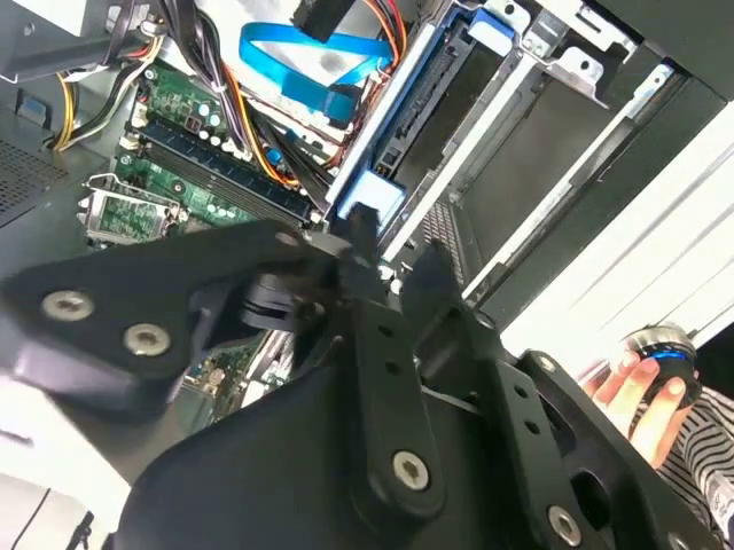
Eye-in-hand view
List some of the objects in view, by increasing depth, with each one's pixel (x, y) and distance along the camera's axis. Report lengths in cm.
black RAM module: [172, 149], 32.2 cm
green motherboard: [165, 92], 32.4 cm
green motherboard: [204, 210], 37.1 cm
green motherboard: [221, 375], 44.1 cm

